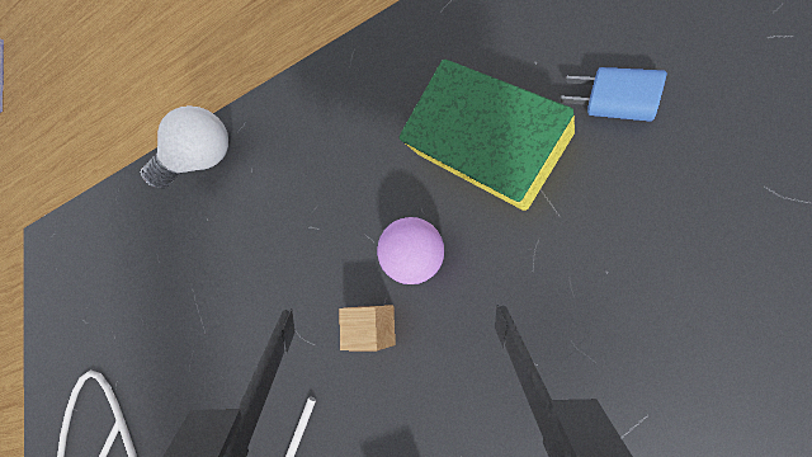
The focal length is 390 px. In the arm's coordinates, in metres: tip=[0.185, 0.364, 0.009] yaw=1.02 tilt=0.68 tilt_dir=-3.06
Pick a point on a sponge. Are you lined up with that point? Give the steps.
Sponge: pixel (489, 132)
Going straight down, the gripper lands at: (462, 307)
Offset right in the image ≈ 0.029 m
Offset up in the image ≈ 0.101 m
Image right, in the arm's axes = (cos(yaw), sin(yaw)) = (cos(1.02), sin(1.02)) = (0.523, 0.852)
Image up, in the arm's axes = (-sin(yaw), cos(yaw)) = (-0.852, 0.523)
Move = offset right · image right + offset up · image up = 0.029 · (0.523, 0.852) + 0.101 · (-0.852, 0.523) = (-0.071, 0.078) m
Target = tip + move = (0.185, 0.364) + (-0.071, 0.078) = (0.114, 0.442) m
Distance to move = √((-0.071)² + 0.078²) = 0.105 m
Lined up (within 0.02 m)? 0.105 ≥ 0.02, so no
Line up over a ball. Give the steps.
Ball: pixel (410, 250)
Going straight down, the gripper lands at: (462, 307)
Offset right in the image ≈ -0.019 m
Offset up in the image ≈ 0.034 m
Image right, in the arm's axes = (cos(yaw), sin(yaw)) = (cos(1.02), sin(1.02)) = (0.523, 0.852)
Image up, in the arm's axes = (-sin(yaw), cos(yaw)) = (-0.852, 0.523)
Move = offset right · image right + offset up · image up = -0.019 · (0.523, 0.852) + 0.034 · (-0.852, 0.523) = (-0.039, 0.002) m
Target = tip + move = (0.185, 0.364) + (-0.039, 0.002) = (0.146, 0.366) m
Distance to move = √((-0.039)² + 0.002²) = 0.039 m
Lined up to begin with (within 0.02 m)? 0.039 ≥ 0.02, so no
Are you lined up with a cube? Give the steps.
Cube: pixel (367, 328)
Going straight down, the gripper lands at: (462, 307)
Offset right in the image ≈ -0.055 m
Offset up in the image ≈ -0.013 m
Image right, in the arm's axes = (cos(yaw), sin(yaw)) = (cos(1.02), sin(1.02)) = (0.523, 0.852)
Image up, in the arm's axes = (-sin(yaw), cos(yaw)) = (-0.852, 0.523)
Move = offset right · image right + offset up · image up = -0.055 · (0.523, 0.852) + (-0.013) · (-0.852, 0.523) = (-0.018, -0.054) m
Target = tip + move = (0.185, 0.364) + (-0.018, -0.054) = (0.167, 0.310) m
Distance to move = √((-0.018)² + (-0.054)²) = 0.057 m
Lined up (within 0.02 m)? 0.057 ≥ 0.02, so no
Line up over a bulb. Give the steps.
Bulb: pixel (185, 145)
Going straight down, the gripper lands at: (462, 307)
Offset right in the image ≈ -0.215 m
Offset up in the image ≈ 0.131 m
Image right, in the arm's axes = (cos(yaw), sin(yaw)) = (cos(1.02), sin(1.02)) = (0.523, 0.852)
Image up, in the arm's axes = (-sin(yaw), cos(yaw)) = (-0.852, 0.523)
Move = offset right · image right + offset up · image up = -0.215 · (0.523, 0.852) + 0.131 · (-0.852, 0.523) = (-0.224, -0.115) m
Target = tip + move = (0.185, 0.364) + (-0.224, -0.115) = (-0.039, 0.249) m
Distance to move = √((-0.224)² + (-0.115)²) = 0.252 m
Lined up to begin with (within 0.02 m)? 0.252 ≥ 0.02, so no
